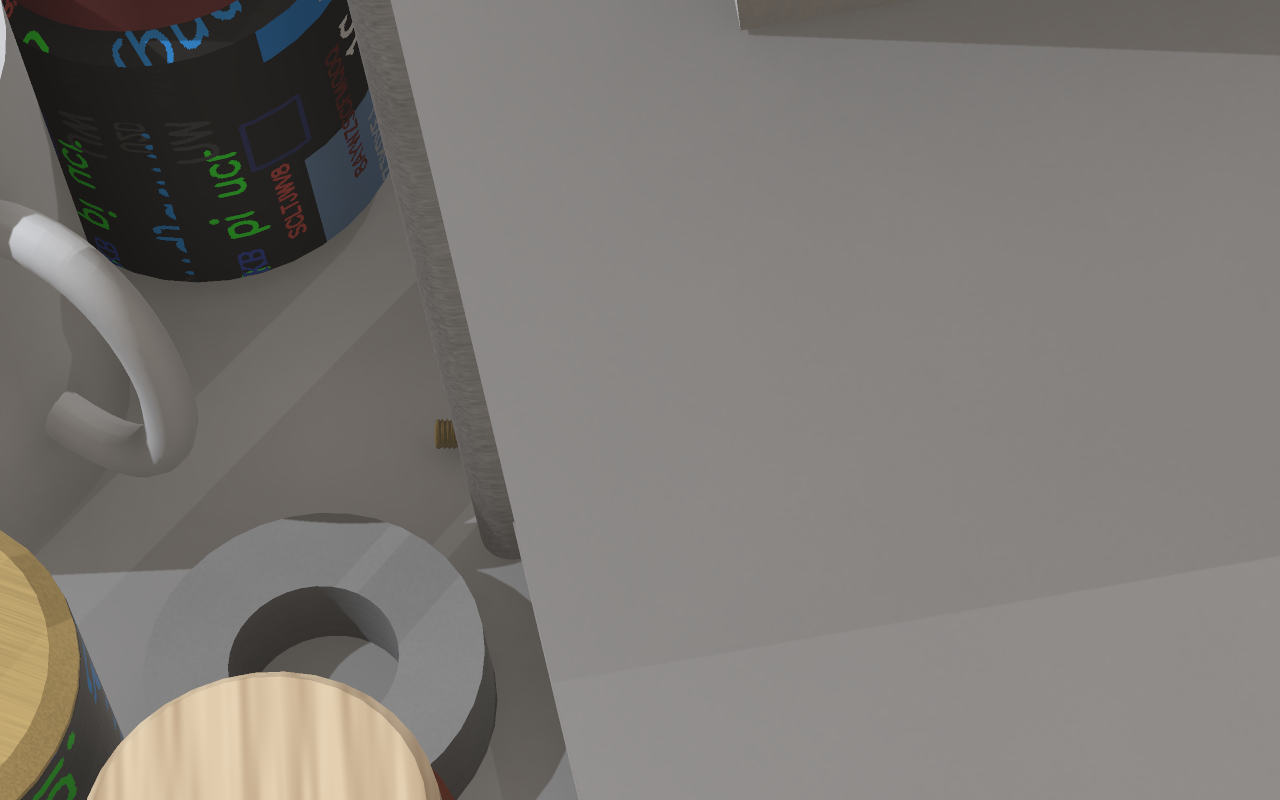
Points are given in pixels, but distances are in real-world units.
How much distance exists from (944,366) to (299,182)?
374 mm

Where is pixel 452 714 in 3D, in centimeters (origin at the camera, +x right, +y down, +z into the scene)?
(-3.4, 5.8, 80.4)

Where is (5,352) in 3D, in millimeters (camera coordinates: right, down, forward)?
(-117, -9, 809)

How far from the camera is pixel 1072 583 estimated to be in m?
0.485

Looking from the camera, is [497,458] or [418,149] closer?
[418,149]

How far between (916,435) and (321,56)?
1.184 feet

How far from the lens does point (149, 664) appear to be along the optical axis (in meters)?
0.816

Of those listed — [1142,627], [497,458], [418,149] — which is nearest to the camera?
[1142,627]

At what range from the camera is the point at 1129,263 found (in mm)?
506

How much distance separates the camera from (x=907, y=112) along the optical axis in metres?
0.521

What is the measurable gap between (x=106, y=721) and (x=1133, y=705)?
0.284 meters

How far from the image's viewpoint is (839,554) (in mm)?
489

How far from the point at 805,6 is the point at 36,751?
0.743 ft

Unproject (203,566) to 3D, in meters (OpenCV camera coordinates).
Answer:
(-0.082, 0.031, 0.826)

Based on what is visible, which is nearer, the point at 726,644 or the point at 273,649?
the point at 726,644

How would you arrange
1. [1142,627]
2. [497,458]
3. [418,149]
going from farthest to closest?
[497,458]
[418,149]
[1142,627]

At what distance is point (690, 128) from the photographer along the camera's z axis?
1.715ft

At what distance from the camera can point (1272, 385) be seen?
0.496 meters

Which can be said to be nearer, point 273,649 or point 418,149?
point 418,149

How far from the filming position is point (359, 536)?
0.826 metres

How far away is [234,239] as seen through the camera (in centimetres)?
86.5

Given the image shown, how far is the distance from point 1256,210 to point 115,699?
0.376m

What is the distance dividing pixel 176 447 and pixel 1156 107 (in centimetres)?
32.7
